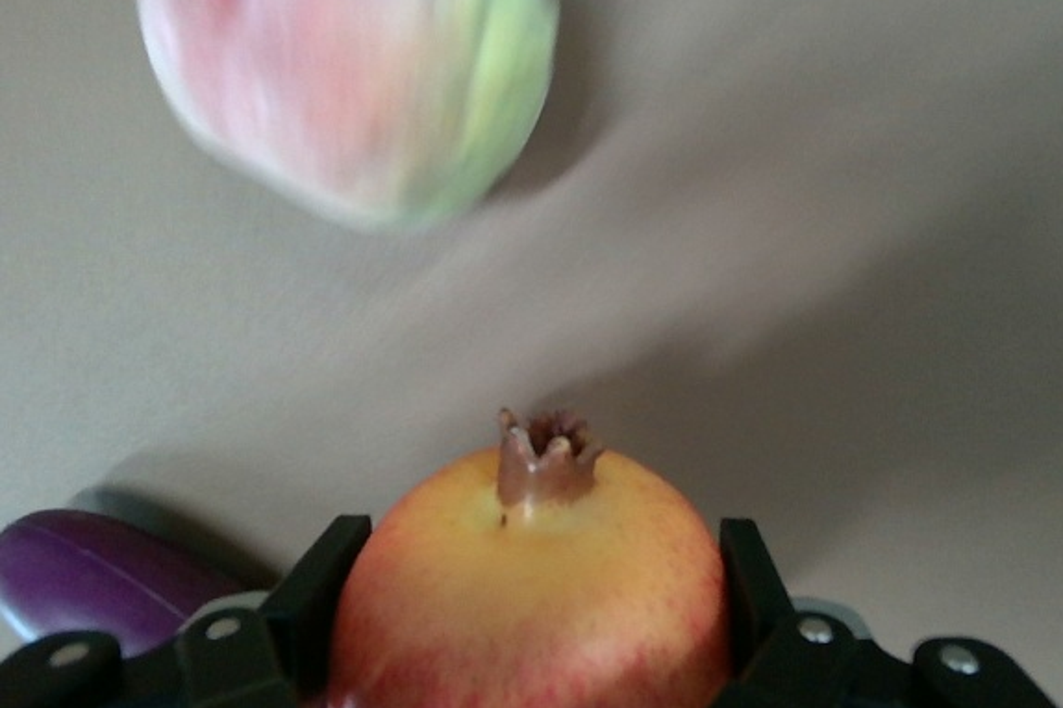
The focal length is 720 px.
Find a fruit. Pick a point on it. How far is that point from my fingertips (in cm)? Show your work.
Where the fingertips would meet: at (550, 543), depth: about 16.4 cm
Fruit: at (537, 586), depth: about 11.1 cm
Forward = object depth - fingertip depth = 11.1 - 16.4 = -5.3 cm
Right of the fingertips: about 0.2 cm
Down from the fingertips: about -1.2 cm
Straight-line distance = sqrt(forward^2 + right^2 + down^2) = sqrt((-5.3)^2 + 0.2^2 + (-1.2)^2) = 5.4 cm
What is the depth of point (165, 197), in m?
0.193
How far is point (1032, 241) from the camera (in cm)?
17.1
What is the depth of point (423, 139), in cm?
12.6
